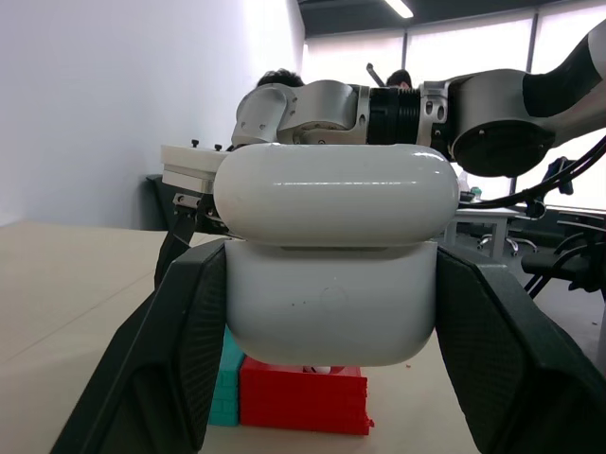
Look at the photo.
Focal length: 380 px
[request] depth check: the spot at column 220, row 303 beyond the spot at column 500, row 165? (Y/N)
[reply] N
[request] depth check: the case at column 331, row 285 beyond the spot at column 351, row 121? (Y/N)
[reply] N
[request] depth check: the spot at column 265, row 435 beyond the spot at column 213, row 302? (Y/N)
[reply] Y
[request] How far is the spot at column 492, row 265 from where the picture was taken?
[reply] 0.077 m
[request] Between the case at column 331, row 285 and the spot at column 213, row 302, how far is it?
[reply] 0.026 m
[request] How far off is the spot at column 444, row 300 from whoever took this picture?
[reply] 0.085 m
